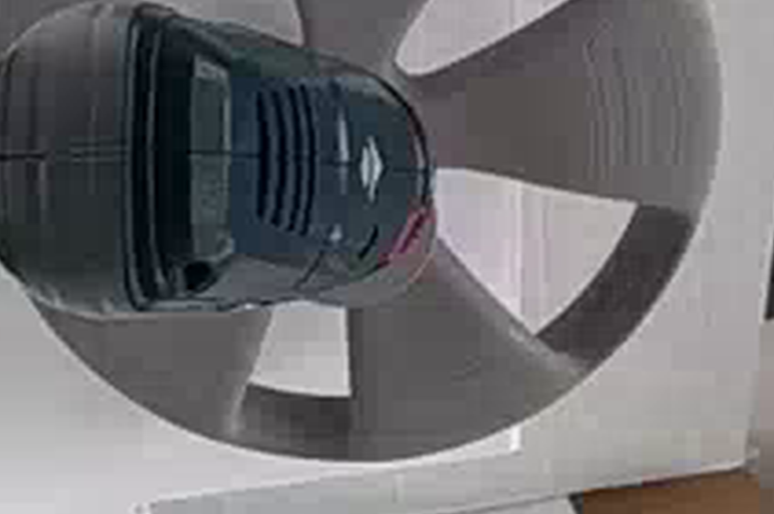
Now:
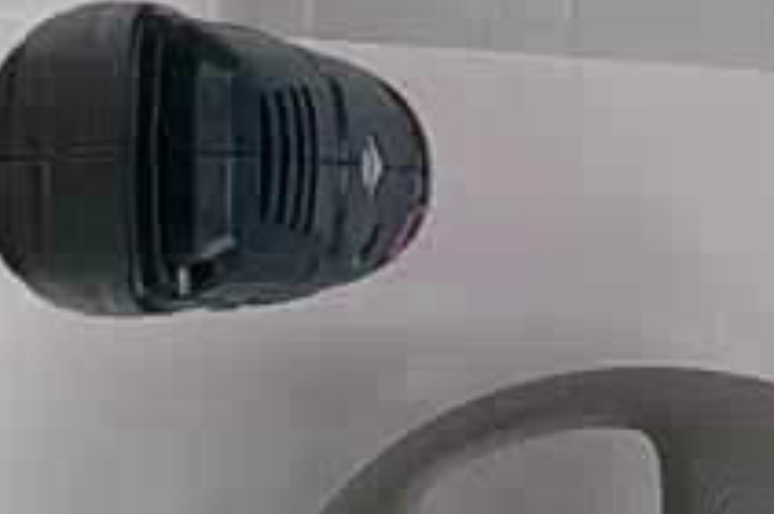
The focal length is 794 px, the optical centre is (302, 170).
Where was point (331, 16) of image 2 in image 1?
out of view
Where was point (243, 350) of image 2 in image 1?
out of view
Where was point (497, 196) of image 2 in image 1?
out of view
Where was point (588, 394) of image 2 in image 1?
out of view
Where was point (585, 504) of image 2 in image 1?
out of view
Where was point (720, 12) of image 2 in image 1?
out of view
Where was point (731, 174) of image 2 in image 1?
out of view
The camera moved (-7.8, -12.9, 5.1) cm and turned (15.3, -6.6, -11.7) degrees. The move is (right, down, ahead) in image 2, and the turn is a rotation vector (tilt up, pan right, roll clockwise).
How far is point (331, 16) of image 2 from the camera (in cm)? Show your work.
Same point in image 1: out of view, so can't triangulate
Depth by eye: about 90.7 cm
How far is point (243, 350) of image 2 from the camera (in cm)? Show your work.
Same point in image 1: out of view, so can't triangulate
Depth by eye: about 34.1 cm
